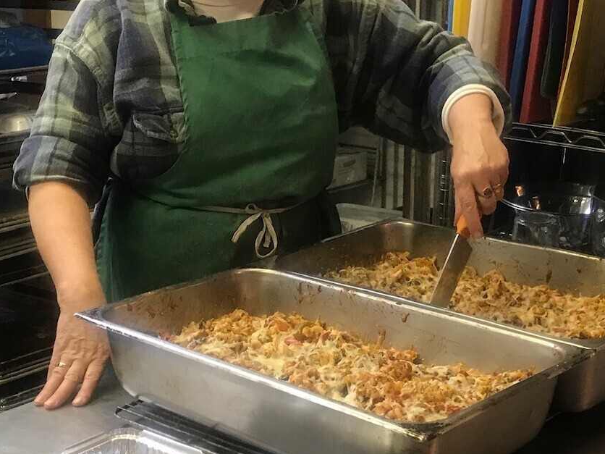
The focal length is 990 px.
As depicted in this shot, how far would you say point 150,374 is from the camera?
1.21 m

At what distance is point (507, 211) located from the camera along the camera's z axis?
1.97m

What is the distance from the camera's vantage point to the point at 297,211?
1703 mm

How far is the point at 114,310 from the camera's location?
130 cm

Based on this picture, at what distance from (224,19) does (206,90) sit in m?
0.13

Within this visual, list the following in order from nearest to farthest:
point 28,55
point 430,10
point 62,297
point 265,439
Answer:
point 265,439 → point 62,297 → point 430,10 → point 28,55

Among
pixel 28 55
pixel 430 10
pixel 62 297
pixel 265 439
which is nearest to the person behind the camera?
pixel 265 439

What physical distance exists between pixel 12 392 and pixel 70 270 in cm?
169

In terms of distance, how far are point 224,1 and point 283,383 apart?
0.77 m

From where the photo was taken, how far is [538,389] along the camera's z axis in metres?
1.09

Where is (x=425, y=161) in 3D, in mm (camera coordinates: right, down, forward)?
(320, -170, 2579)

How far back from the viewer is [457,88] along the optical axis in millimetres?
1585

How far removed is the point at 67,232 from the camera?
57.7 inches

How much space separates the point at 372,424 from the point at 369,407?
122 mm

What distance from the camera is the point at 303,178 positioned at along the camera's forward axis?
5.45ft

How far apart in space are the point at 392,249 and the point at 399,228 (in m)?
0.04

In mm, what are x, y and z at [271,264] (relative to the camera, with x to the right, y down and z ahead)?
(-47, 58, 1552)

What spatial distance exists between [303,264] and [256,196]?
14 centimetres

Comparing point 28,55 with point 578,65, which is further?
point 28,55

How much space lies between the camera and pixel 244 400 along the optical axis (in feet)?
3.64

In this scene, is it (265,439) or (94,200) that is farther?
(94,200)

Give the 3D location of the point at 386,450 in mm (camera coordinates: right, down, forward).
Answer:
(83, 222, 987)

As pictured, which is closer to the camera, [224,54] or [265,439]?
[265,439]
